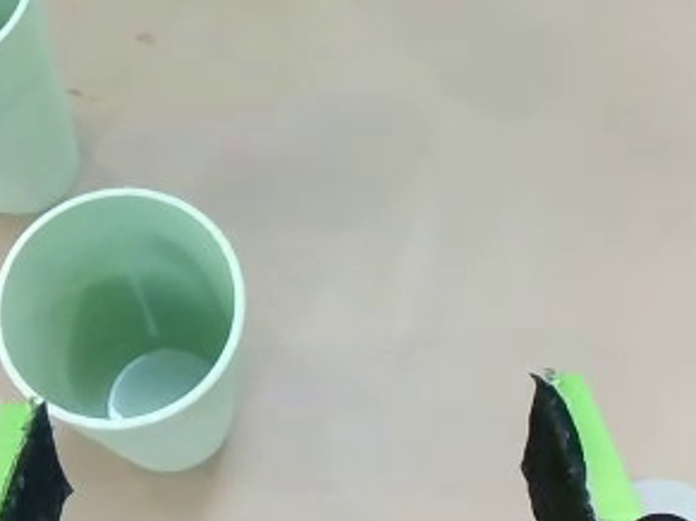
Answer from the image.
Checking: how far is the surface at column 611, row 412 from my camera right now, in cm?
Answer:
It's 45.1 centimetres away.
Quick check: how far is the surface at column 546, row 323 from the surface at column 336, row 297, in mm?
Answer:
roughly 116 millimetres
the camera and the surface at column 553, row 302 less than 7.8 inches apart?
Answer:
No
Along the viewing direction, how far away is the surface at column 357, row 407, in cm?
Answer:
Roughly 44.4 centimetres from the viewpoint.
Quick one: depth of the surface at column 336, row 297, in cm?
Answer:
46.6 centimetres.
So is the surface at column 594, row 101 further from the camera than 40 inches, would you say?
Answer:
No
